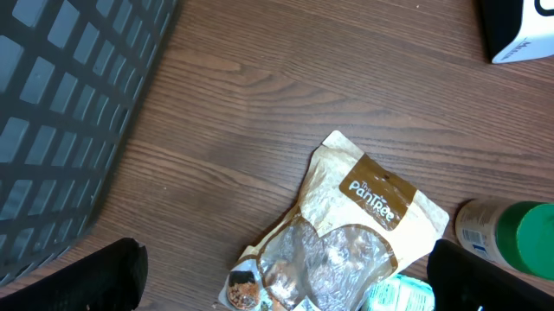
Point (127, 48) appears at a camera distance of 234 mm.
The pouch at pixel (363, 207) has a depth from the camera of 285 mm.
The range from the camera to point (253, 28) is 343 mm.
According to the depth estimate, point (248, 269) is 294 mm from the camera.
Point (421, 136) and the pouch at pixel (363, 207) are 124 mm apart.
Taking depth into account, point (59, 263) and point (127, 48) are 247 mm apart.
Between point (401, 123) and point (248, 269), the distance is 242 mm.
